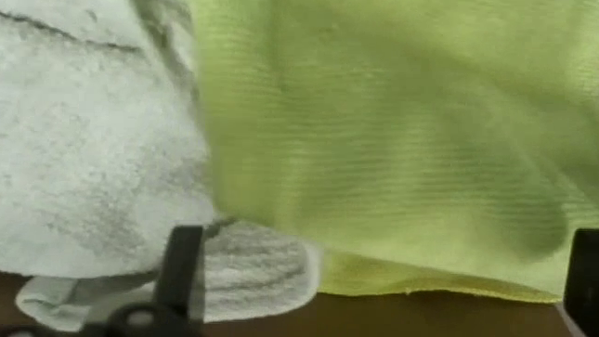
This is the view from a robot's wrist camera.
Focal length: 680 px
Of the spot at pixel column 581, row 238 and the spot at pixel column 62, row 167, which has the smaller depth?
=> The nearer to the camera, of the spot at pixel column 581, row 238 and the spot at pixel column 62, row 167, is the spot at pixel column 581, row 238.
Of the spot at pixel column 481, row 16 and the spot at pixel column 328, row 137, which has the smaller depth?
=> The nearer to the camera, of the spot at pixel column 481, row 16 and the spot at pixel column 328, row 137, is the spot at pixel column 328, row 137.
Of the spot at pixel column 268, row 270 and the spot at pixel column 193, row 38, which has the smaller depth?
=> The nearer to the camera, of the spot at pixel column 268, row 270 and the spot at pixel column 193, row 38, is the spot at pixel column 193, row 38.
Distance of the spot at pixel column 105, row 148 from camera < 0.1 meters? Reply YES or NO.
=> NO
Next, the distance between the spot at pixel column 105, row 148 and the spot at pixel column 268, row 270. In meters, please.
=> Straight-line distance, the spot at pixel column 105, row 148 to the spot at pixel column 268, row 270: 0.066 meters.
Let me check the distance from the spot at pixel column 581, row 238 to the spot at pixel column 62, row 167. In meters, please.
=> Measured point to point, the spot at pixel column 581, row 238 and the spot at pixel column 62, row 167 are 0.152 meters apart.
